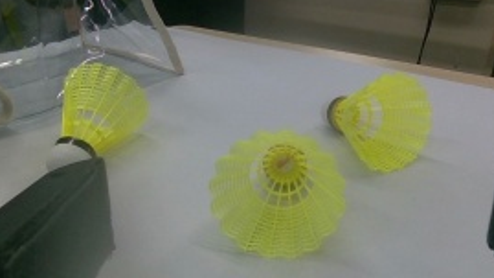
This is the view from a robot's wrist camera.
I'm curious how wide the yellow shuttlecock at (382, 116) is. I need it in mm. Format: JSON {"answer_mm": 59}
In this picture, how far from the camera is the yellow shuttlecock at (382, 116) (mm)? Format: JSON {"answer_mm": 294}
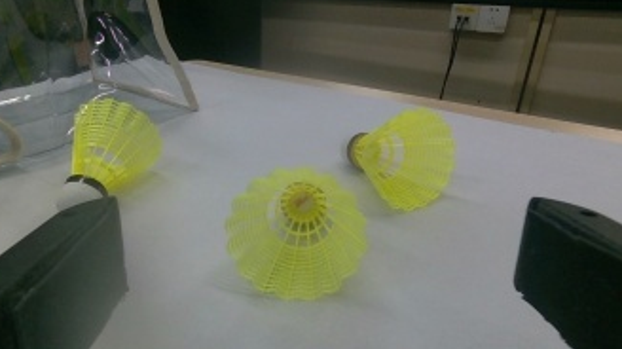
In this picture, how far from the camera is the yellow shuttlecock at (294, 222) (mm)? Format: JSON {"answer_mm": 236}
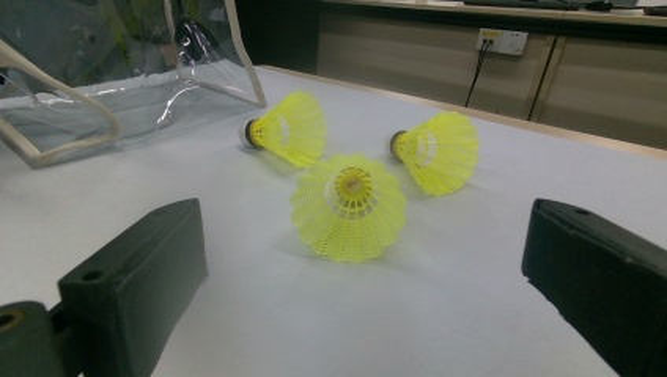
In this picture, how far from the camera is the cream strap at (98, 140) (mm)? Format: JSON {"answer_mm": 313}
